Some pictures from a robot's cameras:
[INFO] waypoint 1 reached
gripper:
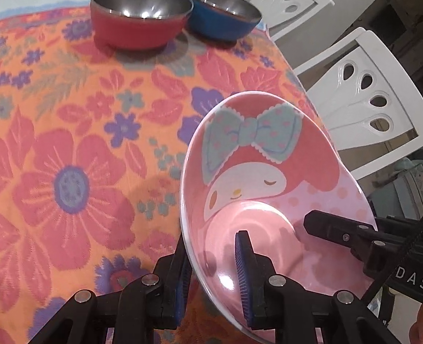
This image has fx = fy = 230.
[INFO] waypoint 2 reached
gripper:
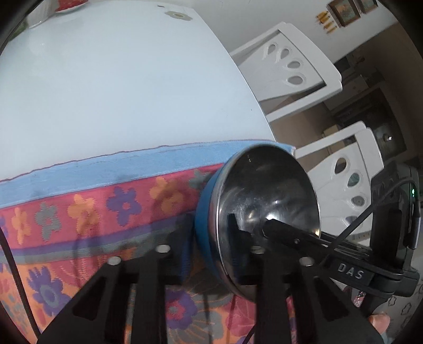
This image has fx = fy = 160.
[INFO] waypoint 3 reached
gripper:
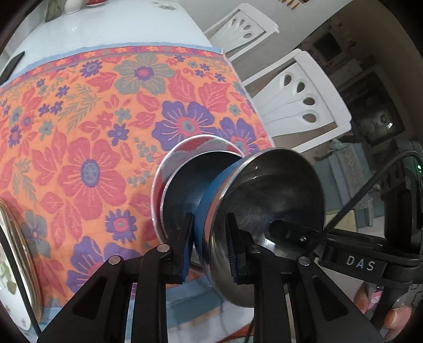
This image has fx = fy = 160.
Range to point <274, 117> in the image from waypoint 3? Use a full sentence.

Point <274, 117> in the image from waypoint 3 appears at a camera distance of 54.4cm.

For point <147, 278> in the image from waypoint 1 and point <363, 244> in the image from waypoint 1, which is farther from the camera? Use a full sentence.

Between point <147, 278> in the image from waypoint 1 and point <363, 244> in the image from waypoint 1, the object deeper in the scene is point <363, 244> in the image from waypoint 1.

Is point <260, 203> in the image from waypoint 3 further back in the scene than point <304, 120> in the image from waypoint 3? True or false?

False

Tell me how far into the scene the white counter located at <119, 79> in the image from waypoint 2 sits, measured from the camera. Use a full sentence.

The white counter located at <119, 79> in the image from waypoint 2 appears at a camera distance of 15.2cm.

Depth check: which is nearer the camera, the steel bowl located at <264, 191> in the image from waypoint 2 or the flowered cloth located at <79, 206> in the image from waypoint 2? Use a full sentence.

Of the steel bowl located at <264, 191> in the image from waypoint 2 and the flowered cloth located at <79, 206> in the image from waypoint 2, the one in front from the camera's view is the flowered cloth.

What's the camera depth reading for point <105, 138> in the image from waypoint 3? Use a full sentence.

Point <105, 138> in the image from waypoint 3 lies at roughly 18.8cm from the camera.

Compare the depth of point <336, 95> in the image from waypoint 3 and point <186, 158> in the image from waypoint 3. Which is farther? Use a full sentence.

For point <336, 95> in the image from waypoint 3 versus point <186, 158> in the image from waypoint 3, the deeper object is point <336, 95> in the image from waypoint 3.

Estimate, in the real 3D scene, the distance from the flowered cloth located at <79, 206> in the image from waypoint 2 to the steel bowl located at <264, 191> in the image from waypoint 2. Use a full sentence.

As the crow flies, the flowered cloth located at <79, 206> in the image from waypoint 2 to the steel bowl located at <264, 191> in the image from waypoint 2 is 16.4cm.

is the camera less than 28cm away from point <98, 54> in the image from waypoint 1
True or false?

True

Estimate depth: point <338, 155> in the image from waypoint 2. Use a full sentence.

The camera is separated from point <338, 155> in the image from waypoint 2 by 36.2cm.

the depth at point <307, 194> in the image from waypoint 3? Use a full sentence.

The camera is separated from point <307, 194> in the image from waypoint 3 by 12.7cm.

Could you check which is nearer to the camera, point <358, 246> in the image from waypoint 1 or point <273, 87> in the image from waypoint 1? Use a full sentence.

In the comparison between point <358, 246> in the image from waypoint 1 and point <273, 87> in the image from waypoint 1, the closer to the camera is point <358, 246> in the image from waypoint 1.

